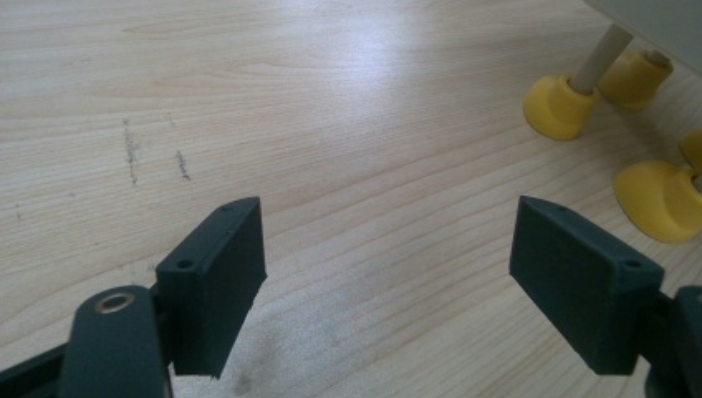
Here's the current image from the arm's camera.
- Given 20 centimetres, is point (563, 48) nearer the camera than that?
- no
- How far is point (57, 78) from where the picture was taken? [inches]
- It's 7.6 inches away.
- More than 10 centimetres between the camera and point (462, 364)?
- yes
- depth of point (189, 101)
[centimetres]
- It's roughly 19.5 centimetres from the lens.
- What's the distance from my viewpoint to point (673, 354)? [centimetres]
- The camera is 6.0 centimetres from point (673, 354).
